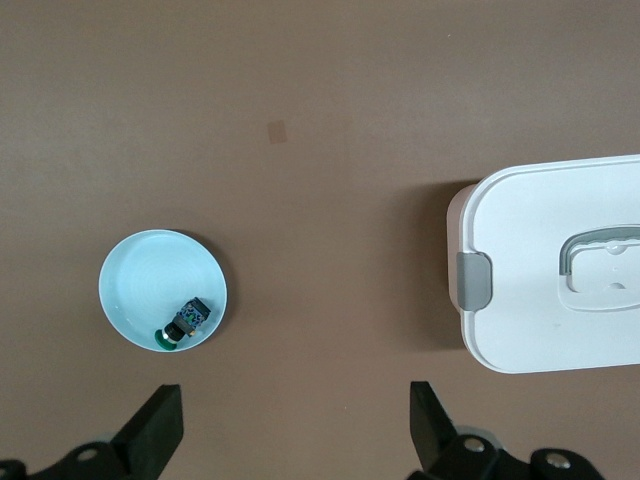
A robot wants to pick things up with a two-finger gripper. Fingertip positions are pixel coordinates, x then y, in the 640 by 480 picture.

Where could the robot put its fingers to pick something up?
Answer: [[176, 303], [208, 342]]

